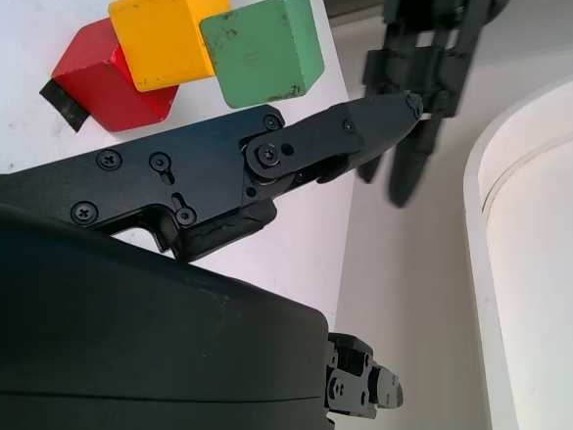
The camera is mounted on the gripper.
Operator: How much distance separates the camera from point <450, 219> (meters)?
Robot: Looks like 0.758 meters.
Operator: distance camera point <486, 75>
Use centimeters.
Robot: 97.8 centimeters, roughly.
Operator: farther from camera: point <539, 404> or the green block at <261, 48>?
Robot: Point <539, 404> is the more distant one.
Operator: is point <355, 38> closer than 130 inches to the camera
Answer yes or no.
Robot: yes
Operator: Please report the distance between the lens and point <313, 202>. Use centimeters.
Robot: About 67.0 centimeters from the camera.
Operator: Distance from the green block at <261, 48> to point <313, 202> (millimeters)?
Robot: About 477 millimeters apart.
